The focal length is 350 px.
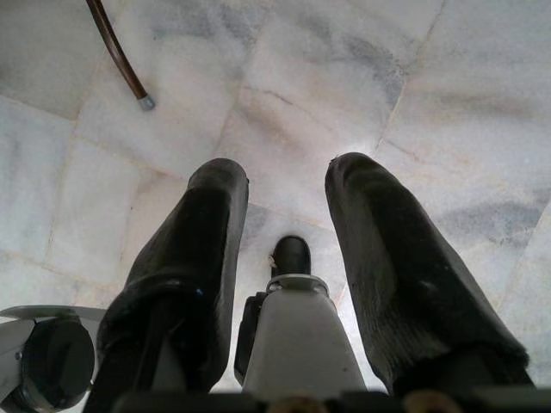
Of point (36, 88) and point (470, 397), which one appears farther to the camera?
point (36, 88)

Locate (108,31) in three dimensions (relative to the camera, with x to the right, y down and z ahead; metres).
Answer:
(-0.274, -0.280, 0.559)

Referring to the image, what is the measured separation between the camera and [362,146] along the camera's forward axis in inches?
25.46

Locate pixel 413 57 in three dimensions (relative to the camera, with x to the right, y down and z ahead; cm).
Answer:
(25.2, -27.0, 63.8)

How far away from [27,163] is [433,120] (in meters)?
0.784

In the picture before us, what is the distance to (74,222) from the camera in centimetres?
67.6

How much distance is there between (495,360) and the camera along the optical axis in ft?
0.228

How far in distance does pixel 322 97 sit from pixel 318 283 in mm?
374

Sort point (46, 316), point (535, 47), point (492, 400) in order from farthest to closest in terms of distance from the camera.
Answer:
point (535, 47), point (46, 316), point (492, 400)

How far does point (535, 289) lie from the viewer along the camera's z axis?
64.5 cm

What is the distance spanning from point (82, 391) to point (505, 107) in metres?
0.768

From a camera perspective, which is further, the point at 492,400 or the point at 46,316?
the point at 46,316

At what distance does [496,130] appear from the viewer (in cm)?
63.6

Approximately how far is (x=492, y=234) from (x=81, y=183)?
787 mm

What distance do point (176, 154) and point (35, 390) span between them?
1.441 feet

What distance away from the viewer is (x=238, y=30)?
0.651 m

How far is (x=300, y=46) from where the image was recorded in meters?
0.646

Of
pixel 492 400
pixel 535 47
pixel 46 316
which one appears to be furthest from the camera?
pixel 535 47

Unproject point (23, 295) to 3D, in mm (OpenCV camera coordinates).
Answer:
(-507, 184, 690)

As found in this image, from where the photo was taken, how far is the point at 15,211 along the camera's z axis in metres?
0.682

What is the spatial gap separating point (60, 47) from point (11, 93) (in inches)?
5.24

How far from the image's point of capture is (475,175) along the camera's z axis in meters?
0.643
